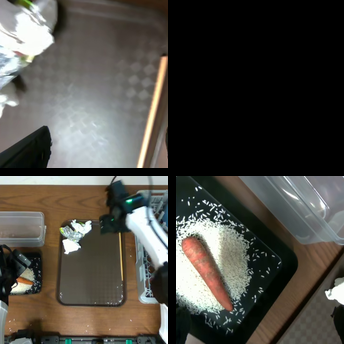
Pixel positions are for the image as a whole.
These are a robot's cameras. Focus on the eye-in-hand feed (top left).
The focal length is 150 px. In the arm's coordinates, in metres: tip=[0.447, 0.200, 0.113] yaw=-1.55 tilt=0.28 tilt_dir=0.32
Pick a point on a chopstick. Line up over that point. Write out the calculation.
Chopstick: pixel (153, 102)
Spot straight below the gripper: (112, 95)
Offset right in the picture ≈ 0.056 m
Offset up in the picture ≈ -0.010 m
Picture right, in the arm's axes = (cos(yaw), sin(yaw)) = (cos(-1.55), sin(-1.55)) = (0.021, -1.000)
Picture up, in the arm's axes = (-sin(yaw), cos(yaw)) = (1.000, 0.021)
Move = offset right * picture right + offset up * picture up = 0.056 * (0.021, -1.000) + (-0.010) * (1.000, 0.021) = (-0.009, -0.056) m
New position = tip + move = (0.447, 0.200) + (-0.009, -0.056) = (0.438, 0.144) m
Distance to move = sqrt((-0.009)^2 + (-0.056)^2) = 0.057 m
Lined up already (within 0.02 m)? 0.057 >= 0.02, so no
